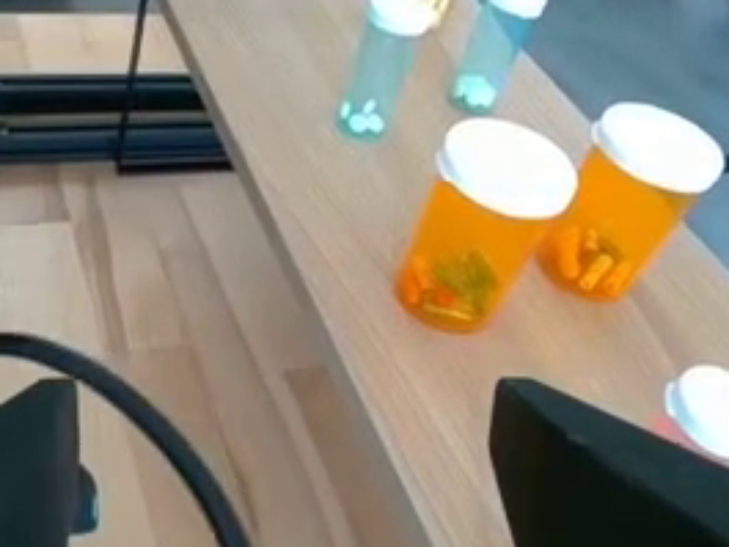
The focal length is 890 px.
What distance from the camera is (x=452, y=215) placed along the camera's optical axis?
12.33 inches

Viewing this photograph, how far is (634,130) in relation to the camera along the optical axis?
13.81 inches

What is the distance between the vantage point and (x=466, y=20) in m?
0.532

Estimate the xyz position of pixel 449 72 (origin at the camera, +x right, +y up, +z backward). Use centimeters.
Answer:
(4.3, 10.7, -48.6)

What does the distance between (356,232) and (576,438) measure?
0.271m

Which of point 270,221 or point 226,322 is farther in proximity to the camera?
point 226,322

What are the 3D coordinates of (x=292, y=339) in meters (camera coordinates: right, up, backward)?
(-0.042, -0.038, -0.509)

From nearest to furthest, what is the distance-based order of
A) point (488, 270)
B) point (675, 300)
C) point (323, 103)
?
point (488, 270) < point (675, 300) < point (323, 103)

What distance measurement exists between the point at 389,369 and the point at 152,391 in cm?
18.7

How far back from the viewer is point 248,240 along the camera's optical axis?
0.560m

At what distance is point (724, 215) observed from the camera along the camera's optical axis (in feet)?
8.064

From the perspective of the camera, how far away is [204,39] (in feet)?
1.444

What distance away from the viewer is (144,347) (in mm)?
472

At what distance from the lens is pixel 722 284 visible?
405 mm

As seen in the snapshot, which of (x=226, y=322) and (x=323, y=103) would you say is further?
(x=226, y=322)

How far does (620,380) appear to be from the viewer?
34.5 centimetres

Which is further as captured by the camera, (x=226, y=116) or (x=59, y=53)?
(x=59, y=53)

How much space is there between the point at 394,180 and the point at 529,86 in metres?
0.133

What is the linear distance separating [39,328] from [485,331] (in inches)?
9.79

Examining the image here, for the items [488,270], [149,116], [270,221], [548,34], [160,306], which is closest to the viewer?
[488,270]

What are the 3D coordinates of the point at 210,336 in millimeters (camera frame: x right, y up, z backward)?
(-87, -35, -493)

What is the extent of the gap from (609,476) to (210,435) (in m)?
0.377

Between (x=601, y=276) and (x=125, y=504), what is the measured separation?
0.232 m
